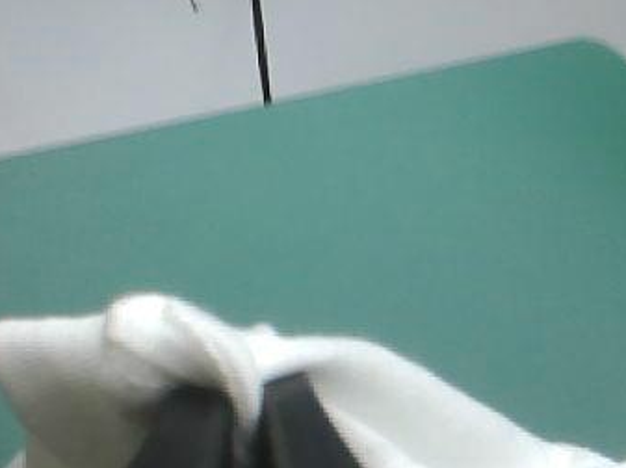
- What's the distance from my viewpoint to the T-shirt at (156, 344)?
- Roughly 10.9 centimeters
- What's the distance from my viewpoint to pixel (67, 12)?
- Roughly 226.2 centimeters
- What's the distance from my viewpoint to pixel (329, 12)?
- Roughly 244.9 centimeters
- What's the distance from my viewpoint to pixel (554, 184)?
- Roughly 86.8 centimeters
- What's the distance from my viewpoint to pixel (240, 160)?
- Roughly 83.1 centimeters
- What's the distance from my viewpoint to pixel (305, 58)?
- Roughly 227.6 centimeters
